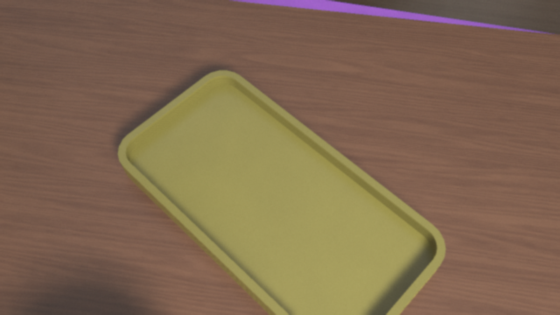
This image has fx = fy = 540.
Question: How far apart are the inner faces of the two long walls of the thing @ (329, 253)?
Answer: ~105 millimeters.

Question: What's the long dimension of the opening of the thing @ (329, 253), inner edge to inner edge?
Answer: ~215 millimeters.

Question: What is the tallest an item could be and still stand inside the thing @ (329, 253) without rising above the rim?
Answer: ~11 millimeters.

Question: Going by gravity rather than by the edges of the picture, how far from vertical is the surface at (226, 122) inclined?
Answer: ~90°.

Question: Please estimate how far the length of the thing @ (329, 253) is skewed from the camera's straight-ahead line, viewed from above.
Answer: ~46°.

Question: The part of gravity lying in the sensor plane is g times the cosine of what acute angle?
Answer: ~59°.

